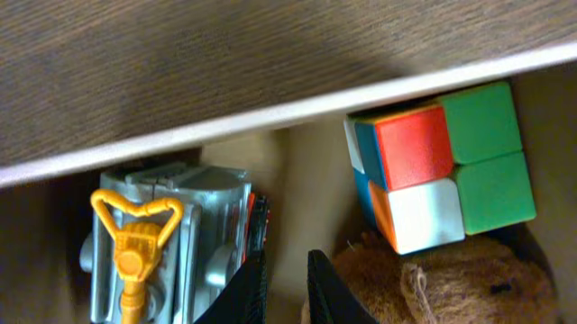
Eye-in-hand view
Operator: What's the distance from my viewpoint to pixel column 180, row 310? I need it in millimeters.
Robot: 110 millimeters
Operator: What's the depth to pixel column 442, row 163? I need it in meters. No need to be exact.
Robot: 0.10 meters
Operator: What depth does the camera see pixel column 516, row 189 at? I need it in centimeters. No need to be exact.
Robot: 10 centimeters
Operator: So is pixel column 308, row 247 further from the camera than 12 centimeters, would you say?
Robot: Yep
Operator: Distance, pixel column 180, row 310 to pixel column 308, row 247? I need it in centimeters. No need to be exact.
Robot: 7 centimeters
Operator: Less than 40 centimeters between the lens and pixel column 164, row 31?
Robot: Yep
